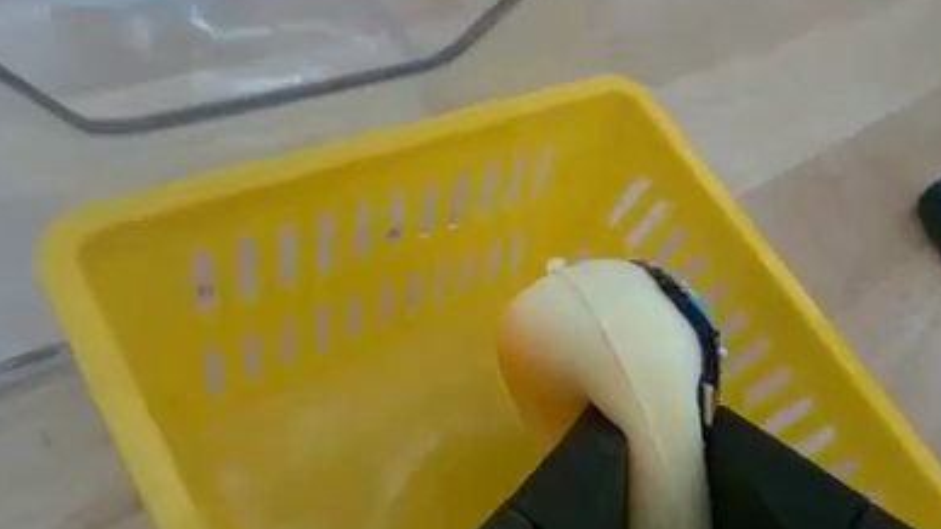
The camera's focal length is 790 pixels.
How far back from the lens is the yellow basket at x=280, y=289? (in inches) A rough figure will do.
5 inches
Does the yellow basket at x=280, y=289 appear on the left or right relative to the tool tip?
left
